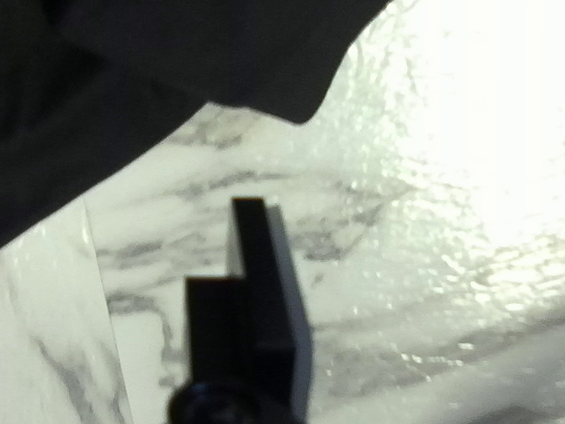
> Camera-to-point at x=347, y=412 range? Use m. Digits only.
0.378
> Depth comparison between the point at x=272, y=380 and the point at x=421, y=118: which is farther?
point at x=421, y=118
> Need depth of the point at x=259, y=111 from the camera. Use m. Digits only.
0.277
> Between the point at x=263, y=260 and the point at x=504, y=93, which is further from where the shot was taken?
point at x=504, y=93
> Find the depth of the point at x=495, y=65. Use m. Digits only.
0.316
